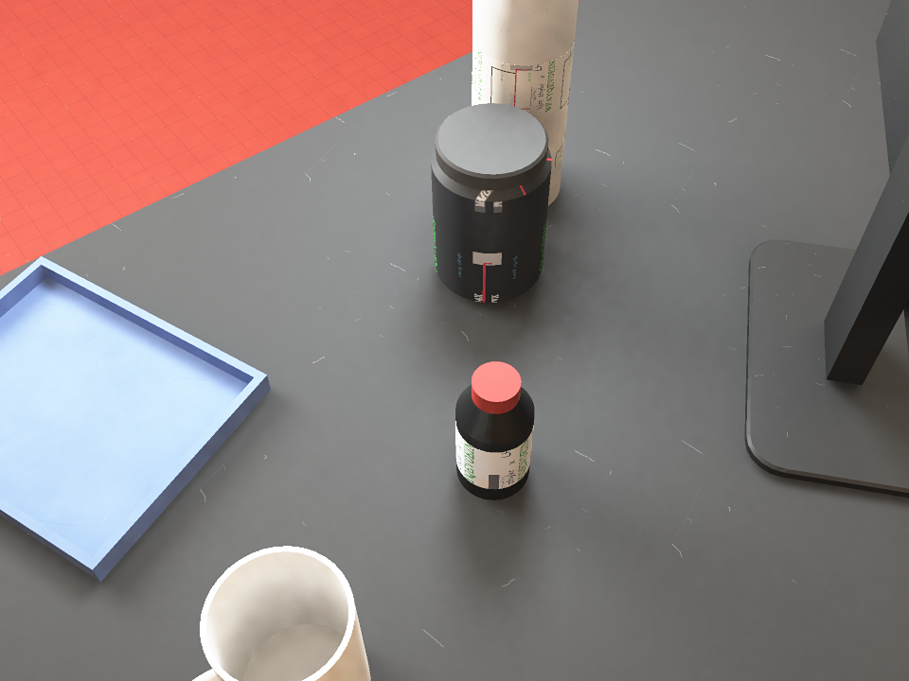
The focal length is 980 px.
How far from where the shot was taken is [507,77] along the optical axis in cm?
71.4

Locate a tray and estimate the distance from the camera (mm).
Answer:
(104,413), 699 mm

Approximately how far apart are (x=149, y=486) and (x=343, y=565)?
0.480ft

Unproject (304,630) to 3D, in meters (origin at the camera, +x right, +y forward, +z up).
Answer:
(-0.092, 0.598, -0.177)

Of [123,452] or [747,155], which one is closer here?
[123,452]

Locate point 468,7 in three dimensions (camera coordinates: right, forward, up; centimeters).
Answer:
(3.1, 220.1, 75.0)

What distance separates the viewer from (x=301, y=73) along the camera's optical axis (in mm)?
2059

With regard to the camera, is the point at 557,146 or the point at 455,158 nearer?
the point at 455,158

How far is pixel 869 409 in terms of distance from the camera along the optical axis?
0.686m

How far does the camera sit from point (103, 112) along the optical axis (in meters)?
1.988

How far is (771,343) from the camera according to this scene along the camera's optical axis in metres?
0.722

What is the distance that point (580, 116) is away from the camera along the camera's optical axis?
90.0 cm

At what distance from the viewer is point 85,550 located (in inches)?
24.92

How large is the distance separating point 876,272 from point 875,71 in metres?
0.408

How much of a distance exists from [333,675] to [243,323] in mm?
333

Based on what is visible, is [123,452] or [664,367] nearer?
[123,452]

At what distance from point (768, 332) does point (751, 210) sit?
140 millimetres

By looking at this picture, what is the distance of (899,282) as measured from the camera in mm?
615
